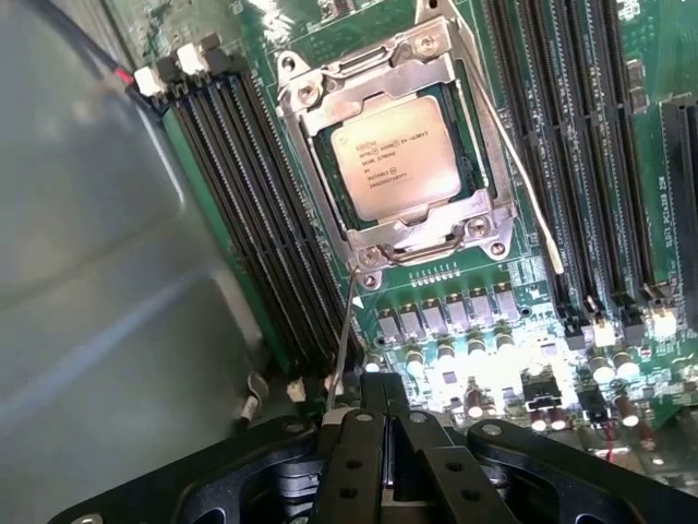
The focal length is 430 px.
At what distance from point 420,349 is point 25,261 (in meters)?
0.157

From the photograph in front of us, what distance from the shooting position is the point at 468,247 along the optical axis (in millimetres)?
180

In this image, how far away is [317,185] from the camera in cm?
18.4

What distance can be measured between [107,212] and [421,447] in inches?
5.14

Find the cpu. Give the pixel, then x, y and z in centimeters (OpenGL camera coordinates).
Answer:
(394, 152), at (1.7, 4.4, -16.4)

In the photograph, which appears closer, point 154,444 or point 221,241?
point 154,444

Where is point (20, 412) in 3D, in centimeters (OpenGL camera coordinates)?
(-8.3, -3.7, -10.7)

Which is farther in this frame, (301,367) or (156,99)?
(301,367)

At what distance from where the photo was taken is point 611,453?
19.1 centimetres

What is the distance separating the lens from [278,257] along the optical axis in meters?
0.199

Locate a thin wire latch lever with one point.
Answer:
(340, 350)

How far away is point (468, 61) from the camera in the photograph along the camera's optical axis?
0.496ft

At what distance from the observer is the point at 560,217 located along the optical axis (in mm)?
165

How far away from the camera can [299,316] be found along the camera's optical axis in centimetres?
20.9

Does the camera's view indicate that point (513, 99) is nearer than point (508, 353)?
Yes

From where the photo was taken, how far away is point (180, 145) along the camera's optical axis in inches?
7.36

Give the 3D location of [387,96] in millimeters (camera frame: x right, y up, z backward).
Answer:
(14, 63, -158)

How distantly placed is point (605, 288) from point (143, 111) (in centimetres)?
20.3

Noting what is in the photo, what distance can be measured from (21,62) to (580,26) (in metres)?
0.180
